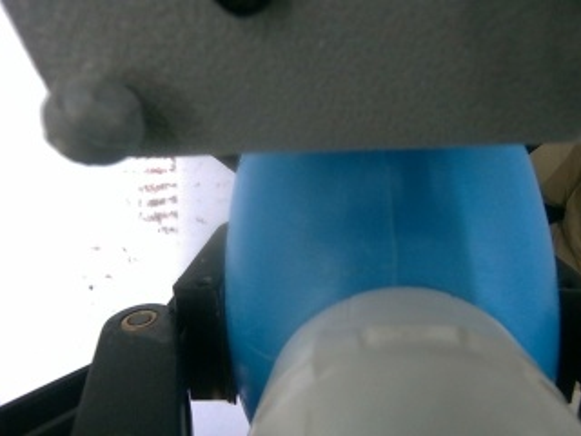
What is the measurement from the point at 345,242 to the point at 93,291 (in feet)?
1.013

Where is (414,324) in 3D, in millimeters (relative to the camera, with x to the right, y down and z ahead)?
(18, 15, 54)

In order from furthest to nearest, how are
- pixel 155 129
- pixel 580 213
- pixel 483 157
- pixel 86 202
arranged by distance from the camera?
pixel 580 213 > pixel 86 202 > pixel 483 157 > pixel 155 129

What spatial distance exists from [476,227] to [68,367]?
0.362 metres

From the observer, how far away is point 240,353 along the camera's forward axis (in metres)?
0.075

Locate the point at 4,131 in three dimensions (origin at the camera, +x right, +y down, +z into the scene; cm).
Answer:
(-21.2, -6.4, 31.3)

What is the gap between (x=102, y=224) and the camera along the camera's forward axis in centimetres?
31.5

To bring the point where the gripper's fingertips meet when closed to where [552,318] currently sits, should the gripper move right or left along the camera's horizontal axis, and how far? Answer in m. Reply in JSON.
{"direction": "right", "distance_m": 0.029}

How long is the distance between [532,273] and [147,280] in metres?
0.296

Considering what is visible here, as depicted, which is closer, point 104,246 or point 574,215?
point 104,246

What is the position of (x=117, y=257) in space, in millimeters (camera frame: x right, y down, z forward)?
(-133, 30, 318)

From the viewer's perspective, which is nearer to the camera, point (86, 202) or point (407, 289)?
point (407, 289)

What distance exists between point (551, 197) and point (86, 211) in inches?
17.57

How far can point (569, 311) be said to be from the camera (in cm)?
7.2

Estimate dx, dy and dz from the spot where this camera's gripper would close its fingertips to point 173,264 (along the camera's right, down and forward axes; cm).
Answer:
(-11.0, 2.8, 20.2)

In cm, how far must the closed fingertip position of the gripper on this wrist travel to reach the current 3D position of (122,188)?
24.8

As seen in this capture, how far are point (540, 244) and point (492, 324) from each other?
0.079 feet

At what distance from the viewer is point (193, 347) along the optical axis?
0.080 meters

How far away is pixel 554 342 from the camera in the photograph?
0.070 meters

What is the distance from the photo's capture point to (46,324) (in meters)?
0.331

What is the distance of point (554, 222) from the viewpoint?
424 mm

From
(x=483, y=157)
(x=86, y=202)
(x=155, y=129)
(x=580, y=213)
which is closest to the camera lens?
(x=155, y=129)

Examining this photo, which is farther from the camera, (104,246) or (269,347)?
(104,246)

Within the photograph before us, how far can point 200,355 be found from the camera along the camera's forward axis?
0.081 metres

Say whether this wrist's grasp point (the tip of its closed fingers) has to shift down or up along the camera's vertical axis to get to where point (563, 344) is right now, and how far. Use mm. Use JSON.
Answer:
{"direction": "down", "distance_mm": 17}

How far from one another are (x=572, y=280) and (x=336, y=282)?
5.1 cm

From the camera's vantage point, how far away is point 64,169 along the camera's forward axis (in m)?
0.313
